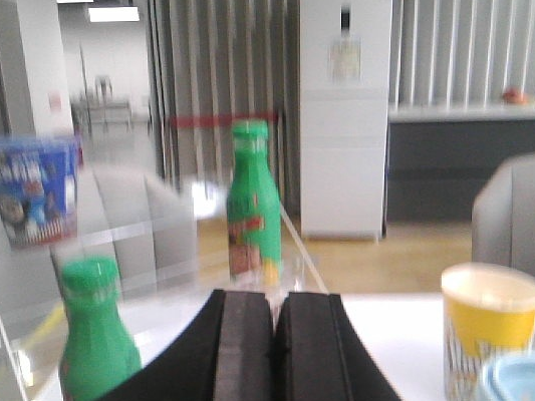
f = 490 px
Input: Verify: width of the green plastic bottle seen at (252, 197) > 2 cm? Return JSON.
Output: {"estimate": true}
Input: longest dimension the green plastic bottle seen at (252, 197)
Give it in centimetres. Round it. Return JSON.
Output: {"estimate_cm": 18}
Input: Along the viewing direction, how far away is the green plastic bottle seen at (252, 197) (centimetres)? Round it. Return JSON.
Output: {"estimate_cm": 55}
